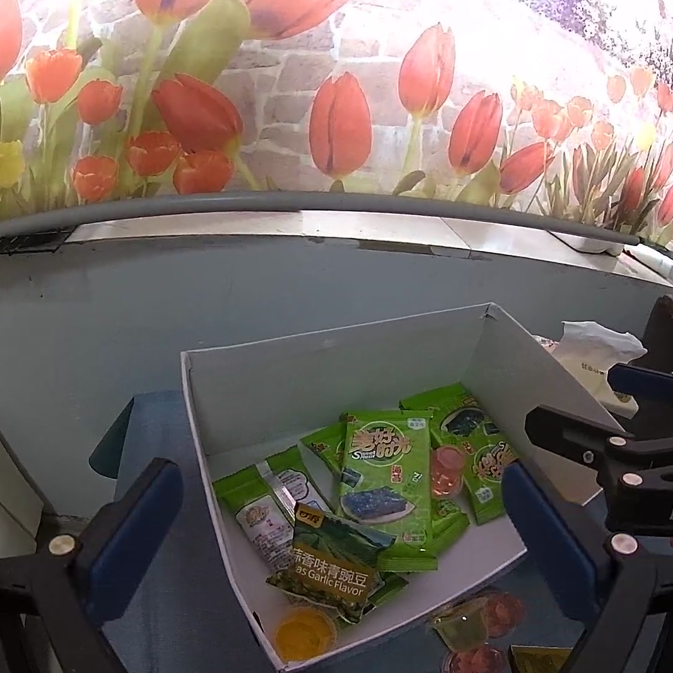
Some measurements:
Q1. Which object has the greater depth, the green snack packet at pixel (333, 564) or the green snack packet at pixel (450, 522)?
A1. The green snack packet at pixel (450, 522) is the farther one.

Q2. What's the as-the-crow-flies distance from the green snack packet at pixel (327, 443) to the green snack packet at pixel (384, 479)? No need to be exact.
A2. My estimate is 3 in.

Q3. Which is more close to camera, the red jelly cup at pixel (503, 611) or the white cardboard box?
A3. The red jelly cup is closer to the camera.

